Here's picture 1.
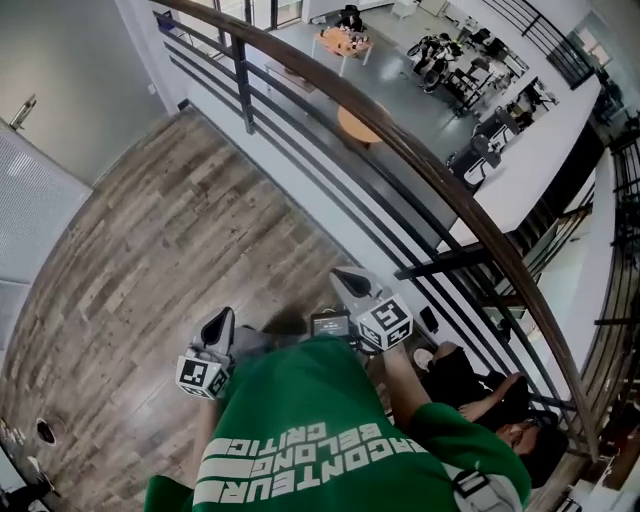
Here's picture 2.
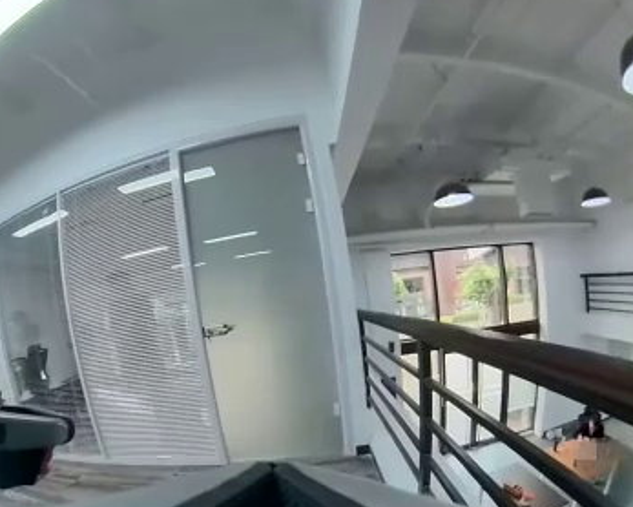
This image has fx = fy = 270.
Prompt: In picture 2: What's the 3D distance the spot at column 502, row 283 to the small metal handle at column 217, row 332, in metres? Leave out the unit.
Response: 4.83

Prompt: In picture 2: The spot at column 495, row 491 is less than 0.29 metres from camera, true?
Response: no

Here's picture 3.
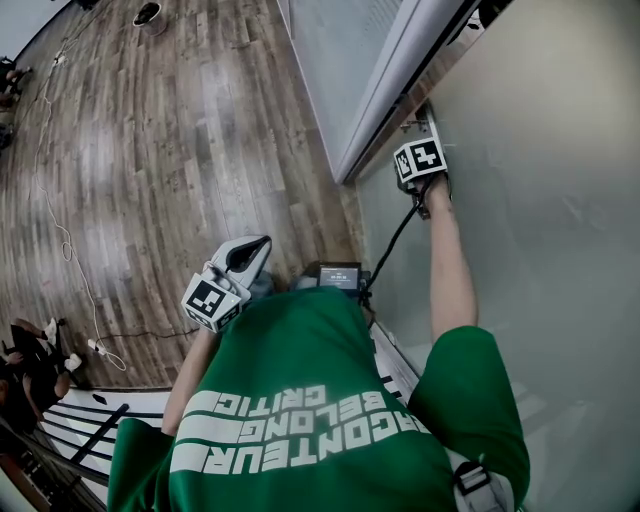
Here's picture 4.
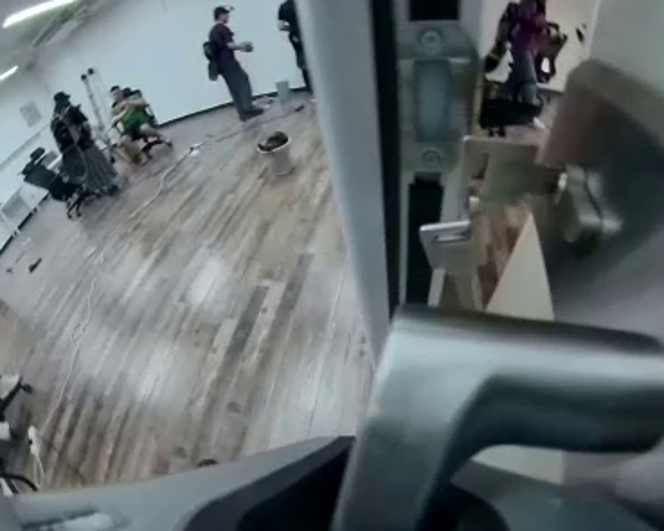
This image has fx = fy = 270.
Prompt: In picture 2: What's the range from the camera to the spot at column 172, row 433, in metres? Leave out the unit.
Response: 1.47

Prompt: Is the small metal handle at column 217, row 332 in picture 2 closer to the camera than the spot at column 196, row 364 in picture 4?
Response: no

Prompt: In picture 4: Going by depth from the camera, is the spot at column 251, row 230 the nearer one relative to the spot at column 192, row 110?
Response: yes

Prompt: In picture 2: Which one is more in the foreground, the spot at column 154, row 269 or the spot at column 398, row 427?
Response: spot at column 398, row 427

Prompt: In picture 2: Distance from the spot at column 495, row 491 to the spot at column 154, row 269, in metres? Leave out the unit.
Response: 2.01

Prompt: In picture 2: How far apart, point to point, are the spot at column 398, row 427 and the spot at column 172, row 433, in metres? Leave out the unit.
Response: 1.53

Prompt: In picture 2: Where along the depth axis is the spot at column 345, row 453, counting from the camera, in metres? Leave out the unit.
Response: 1.44

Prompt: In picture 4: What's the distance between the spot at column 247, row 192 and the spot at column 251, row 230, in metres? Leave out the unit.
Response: 0.57

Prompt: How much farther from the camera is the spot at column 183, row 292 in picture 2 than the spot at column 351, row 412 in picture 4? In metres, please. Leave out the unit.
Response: 0.73

